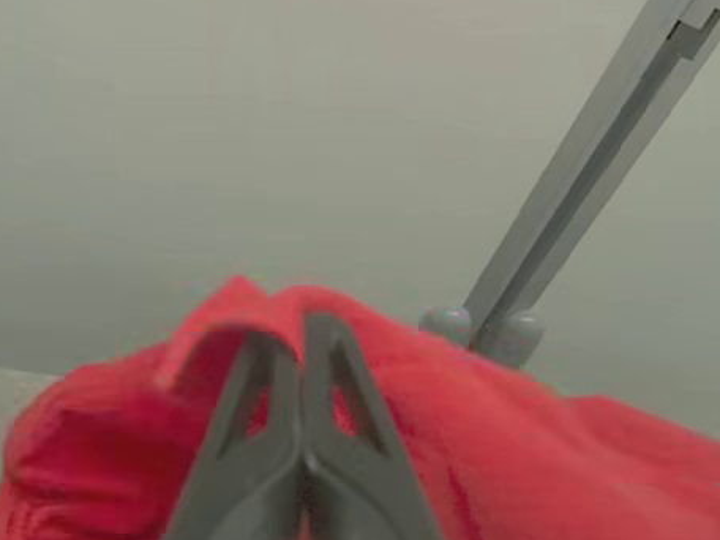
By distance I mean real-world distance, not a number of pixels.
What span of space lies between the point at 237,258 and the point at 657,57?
0.309 metres

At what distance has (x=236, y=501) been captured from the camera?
72mm

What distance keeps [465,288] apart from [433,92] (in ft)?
0.560

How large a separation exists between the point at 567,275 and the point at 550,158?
0.398 ft

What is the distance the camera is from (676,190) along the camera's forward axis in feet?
1.920

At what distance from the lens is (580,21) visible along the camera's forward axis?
0.482 m

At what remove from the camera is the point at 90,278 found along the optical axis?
20.80 inches

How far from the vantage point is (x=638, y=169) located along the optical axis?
0.568 meters

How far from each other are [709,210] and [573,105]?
0.538ft

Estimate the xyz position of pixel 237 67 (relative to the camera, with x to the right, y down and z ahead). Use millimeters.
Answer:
(-72, -120, 454)

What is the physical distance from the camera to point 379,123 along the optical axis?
496mm

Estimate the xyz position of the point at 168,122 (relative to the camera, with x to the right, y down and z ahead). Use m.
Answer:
(-0.117, -0.090, 0.468)

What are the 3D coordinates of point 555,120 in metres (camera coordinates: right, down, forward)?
(0.129, -0.099, 0.523)

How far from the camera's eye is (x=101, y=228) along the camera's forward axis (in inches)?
19.89

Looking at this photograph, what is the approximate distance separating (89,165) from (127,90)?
0.188 ft

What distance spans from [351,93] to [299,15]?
0.198 feet

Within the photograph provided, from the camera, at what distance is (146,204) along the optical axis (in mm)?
501

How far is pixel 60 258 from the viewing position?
513 millimetres
